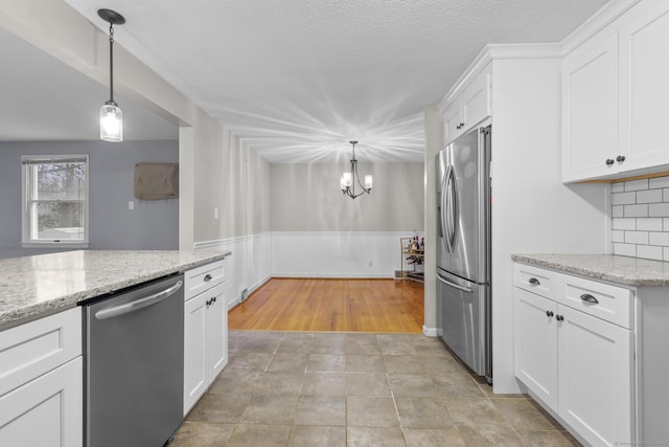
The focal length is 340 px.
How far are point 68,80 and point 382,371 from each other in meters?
3.47

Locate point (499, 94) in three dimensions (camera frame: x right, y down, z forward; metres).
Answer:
(1.05, -0.82, 2.17)

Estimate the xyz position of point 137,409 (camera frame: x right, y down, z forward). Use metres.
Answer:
(-0.78, 0.74, 1.34)

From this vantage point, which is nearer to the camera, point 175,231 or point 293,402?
point 293,402

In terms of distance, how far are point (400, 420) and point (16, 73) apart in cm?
379

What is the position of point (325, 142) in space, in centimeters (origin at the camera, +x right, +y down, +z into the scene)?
(-12, -113, 475)

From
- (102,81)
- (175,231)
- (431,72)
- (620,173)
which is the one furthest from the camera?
(175,231)

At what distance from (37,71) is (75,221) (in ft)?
9.52

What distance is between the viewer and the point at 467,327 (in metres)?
2.39

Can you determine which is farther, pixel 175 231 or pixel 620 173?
pixel 175 231

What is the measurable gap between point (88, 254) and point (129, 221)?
3.16m

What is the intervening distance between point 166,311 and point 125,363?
0.32m

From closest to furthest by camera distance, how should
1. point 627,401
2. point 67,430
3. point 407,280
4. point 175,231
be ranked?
point 67,430 < point 627,401 < point 175,231 < point 407,280

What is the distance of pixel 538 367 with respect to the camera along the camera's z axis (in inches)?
74.5

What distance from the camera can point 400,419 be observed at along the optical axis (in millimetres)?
1874

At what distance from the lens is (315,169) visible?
6.41 meters

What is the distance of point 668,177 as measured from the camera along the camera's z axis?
1809 mm

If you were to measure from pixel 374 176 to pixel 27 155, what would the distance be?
540 cm

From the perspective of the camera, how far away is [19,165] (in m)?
4.91

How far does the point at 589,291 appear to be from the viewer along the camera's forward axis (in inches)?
59.9

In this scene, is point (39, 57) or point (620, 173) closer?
point (620, 173)

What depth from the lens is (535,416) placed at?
75.0 inches

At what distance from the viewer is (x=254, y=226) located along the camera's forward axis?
211 inches
